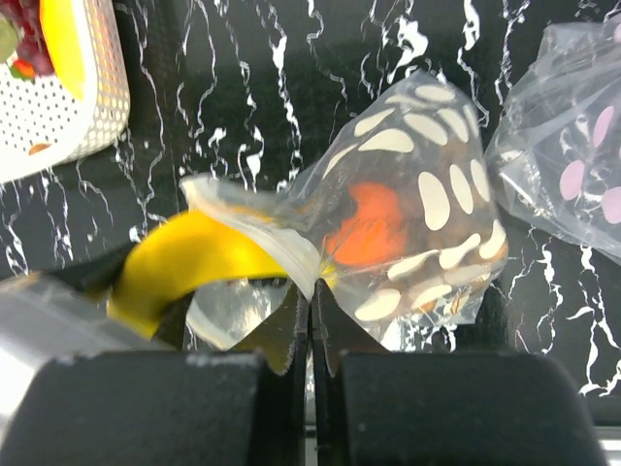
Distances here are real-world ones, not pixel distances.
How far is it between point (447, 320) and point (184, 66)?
368 mm

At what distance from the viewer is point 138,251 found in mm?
190

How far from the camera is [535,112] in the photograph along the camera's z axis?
0.322 meters

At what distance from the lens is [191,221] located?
18.1cm

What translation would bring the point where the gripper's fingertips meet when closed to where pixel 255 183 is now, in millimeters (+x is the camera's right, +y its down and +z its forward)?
(-58, -75, 238)

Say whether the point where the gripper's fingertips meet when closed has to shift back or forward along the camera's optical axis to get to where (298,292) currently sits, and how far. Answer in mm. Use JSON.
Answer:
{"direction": "back", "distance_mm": 23}

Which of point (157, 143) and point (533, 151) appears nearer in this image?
point (533, 151)

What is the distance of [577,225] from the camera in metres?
0.257

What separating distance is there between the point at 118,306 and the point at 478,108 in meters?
0.331

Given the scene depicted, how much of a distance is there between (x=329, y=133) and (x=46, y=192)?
13.01 inches

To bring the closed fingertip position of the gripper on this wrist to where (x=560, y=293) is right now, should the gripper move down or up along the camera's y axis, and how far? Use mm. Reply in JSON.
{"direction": "down", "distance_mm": 33}

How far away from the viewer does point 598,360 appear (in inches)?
13.83

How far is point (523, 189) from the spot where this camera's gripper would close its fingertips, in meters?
0.185

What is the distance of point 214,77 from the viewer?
383 millimetres

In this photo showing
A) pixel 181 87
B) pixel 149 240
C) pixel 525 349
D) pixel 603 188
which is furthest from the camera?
pixel 181 87

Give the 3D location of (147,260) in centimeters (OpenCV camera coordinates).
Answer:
(-8.2, 1.2, 18.7)

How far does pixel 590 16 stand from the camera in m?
0.323

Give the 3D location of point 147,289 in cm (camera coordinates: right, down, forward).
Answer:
(-8.5, 2.7, 19.3)

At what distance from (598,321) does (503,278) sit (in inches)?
3.68

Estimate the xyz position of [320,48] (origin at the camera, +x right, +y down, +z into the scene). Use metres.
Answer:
(0.006, -0.181, 0.363)

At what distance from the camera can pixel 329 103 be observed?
367 mm

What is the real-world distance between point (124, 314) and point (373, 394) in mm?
204

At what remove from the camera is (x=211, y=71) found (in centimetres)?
38.3

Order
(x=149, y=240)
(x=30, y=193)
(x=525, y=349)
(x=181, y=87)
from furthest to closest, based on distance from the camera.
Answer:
(x=30, y=193)
(x=181, y=87)
(x=525, y=349)
(x=149, y=240)

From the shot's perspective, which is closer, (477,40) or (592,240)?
(592,240)

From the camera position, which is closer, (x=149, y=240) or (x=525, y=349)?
(x=149, y=240)

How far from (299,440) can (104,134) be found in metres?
0.388
